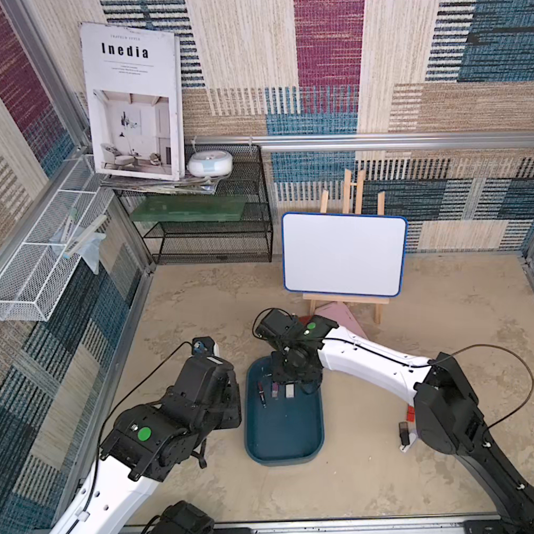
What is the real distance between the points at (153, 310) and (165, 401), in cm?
65.2
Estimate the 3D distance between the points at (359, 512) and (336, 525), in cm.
5.3
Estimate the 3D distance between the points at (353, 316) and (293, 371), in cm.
32.1
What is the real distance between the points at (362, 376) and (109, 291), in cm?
77.8
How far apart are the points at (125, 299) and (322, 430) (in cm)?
70.5
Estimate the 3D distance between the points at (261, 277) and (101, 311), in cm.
42.5
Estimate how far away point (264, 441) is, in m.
0.86
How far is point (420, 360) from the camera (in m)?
0.59
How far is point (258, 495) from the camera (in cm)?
81.3
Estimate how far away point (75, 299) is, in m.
0.92
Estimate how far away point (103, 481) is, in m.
0.44
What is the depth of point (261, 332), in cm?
75.4
